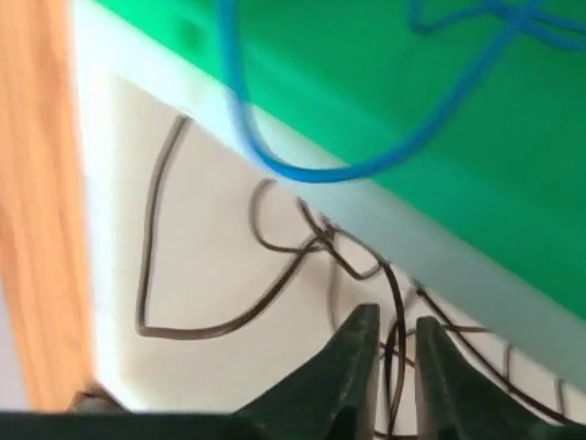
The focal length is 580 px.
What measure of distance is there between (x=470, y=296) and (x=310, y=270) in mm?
139

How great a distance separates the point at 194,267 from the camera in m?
0.176

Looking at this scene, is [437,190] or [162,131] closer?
[437,190]

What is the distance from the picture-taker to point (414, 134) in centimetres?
7.5

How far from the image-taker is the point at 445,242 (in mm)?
77

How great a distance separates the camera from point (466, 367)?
9.8cm

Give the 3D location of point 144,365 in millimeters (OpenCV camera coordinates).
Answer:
(-43, 43, 181)

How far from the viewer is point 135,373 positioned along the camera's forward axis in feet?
0.592

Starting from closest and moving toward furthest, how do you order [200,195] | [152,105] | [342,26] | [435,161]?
[435,161]
[342,26]
[152,105]
[200,195]

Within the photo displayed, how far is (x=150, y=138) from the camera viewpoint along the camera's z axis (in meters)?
0.135

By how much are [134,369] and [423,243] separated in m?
0.126

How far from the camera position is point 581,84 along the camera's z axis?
0.092 m

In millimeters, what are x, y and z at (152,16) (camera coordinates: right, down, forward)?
(-22, -33, 101)

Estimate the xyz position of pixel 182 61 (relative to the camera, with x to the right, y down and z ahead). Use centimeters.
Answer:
(-1.8, -2.6, 10.2)

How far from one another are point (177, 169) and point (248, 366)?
2.84 inches

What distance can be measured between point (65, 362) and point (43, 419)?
453 millimetres

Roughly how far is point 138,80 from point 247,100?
0.099ft

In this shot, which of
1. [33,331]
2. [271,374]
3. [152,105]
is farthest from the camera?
[33,331]

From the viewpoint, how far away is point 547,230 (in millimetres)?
65

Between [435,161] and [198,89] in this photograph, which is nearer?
[435,161]

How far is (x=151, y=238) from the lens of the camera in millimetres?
156
